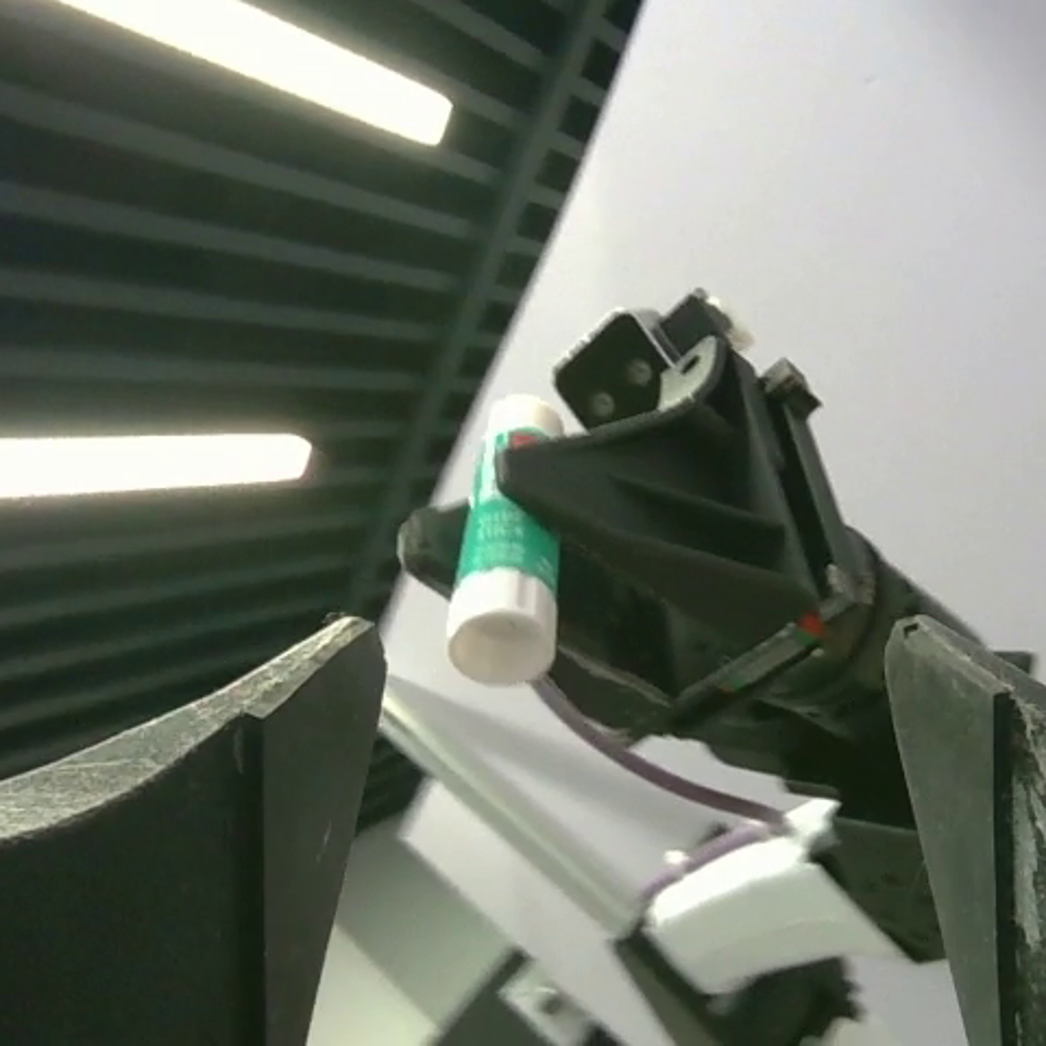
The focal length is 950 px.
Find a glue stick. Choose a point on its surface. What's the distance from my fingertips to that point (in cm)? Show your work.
Where the fingertips would meet: pixel (633, 703), depth: about 14.8 cm
Glue stick: pixel (502, 604), depth: about 16.5 cm
Forward = object depth - fingertip depth = 16.5 - 14.8 = 1.7 cm
Right of the fingertips: about -2.3 cm
Down from the fingertips: about -1.4 cm
Straight-line distance = sqrt(forward^2 + right^2 + down^2) = sqrt(1.7^2 + (-2.3)^2 + (-1.4)^2) = 3.2 cm
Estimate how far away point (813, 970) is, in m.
0.52
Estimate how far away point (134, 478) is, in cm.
206.5
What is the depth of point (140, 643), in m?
2.50
